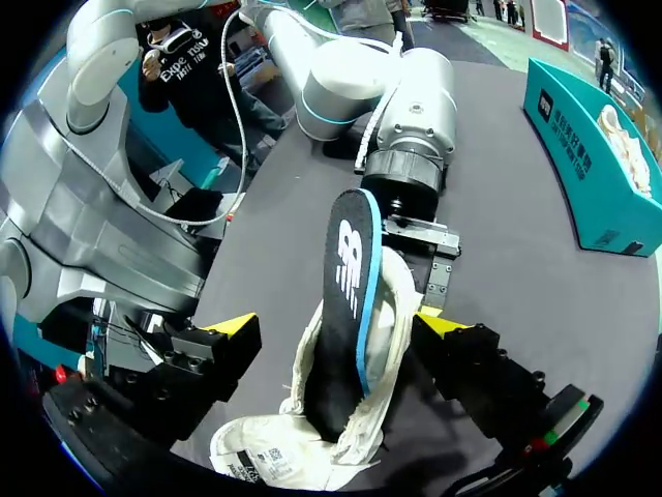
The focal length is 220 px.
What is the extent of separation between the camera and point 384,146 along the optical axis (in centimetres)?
24.2

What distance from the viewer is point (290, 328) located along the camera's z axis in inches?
10.37

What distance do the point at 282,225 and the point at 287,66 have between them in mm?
278

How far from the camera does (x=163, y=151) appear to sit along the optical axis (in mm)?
1547

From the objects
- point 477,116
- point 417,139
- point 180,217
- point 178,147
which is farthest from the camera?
point 178,147

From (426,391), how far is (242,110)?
142.3cm

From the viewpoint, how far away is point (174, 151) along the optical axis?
166.7cm

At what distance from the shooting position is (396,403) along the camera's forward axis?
0.180m

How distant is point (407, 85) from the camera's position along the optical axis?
0.209 metres

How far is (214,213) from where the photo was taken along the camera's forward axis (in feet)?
2.713

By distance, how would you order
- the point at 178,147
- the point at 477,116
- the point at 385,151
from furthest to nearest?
the point at 178,147 > the point at 477,116 > the point at 385,151

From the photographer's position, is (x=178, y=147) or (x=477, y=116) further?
(x=178, y=147)

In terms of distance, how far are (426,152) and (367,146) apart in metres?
0.076

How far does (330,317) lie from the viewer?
6.05 inches

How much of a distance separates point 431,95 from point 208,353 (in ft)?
0.965

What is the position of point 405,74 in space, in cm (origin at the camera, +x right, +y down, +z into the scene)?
(9.0, -20.9, 21.2)

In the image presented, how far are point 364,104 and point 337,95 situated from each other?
4.0 cm

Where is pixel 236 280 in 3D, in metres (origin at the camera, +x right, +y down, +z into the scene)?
(-0.165, 0.069, 0.333)

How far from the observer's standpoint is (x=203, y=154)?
202.8cm

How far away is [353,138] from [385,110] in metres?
0.179

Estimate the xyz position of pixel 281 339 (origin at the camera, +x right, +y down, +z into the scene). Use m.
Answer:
(-0.070, 0.132, 0.260)

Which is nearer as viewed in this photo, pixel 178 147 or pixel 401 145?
pixel 401 145

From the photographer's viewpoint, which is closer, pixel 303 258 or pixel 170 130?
pixel 303 258
